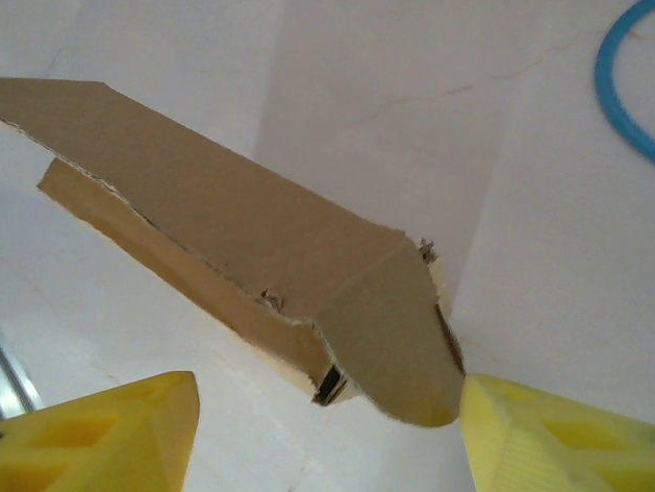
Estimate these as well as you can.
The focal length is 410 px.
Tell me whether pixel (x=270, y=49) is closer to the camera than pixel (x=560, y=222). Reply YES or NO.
NO
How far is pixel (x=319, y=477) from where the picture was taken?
~0.251 m
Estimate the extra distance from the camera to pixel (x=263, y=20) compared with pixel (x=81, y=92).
~0.196 m
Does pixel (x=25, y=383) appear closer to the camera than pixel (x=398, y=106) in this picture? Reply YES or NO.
NO
